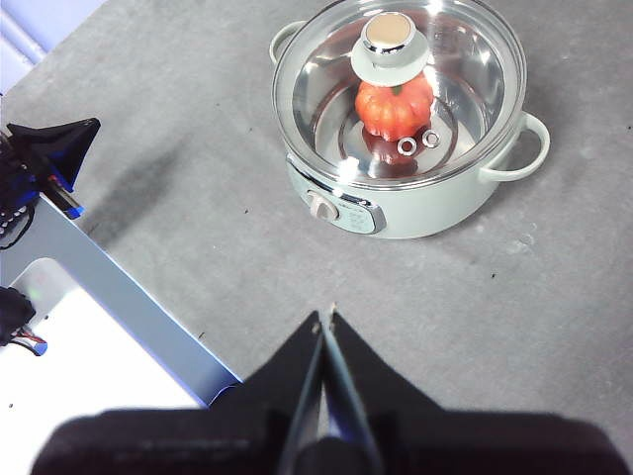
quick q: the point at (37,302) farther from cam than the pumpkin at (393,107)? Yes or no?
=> yes
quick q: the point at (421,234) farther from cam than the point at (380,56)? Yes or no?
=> yes
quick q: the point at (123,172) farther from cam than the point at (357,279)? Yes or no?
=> yes
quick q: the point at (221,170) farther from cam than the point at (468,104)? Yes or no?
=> yes
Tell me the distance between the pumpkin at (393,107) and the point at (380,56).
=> 6.6 cm
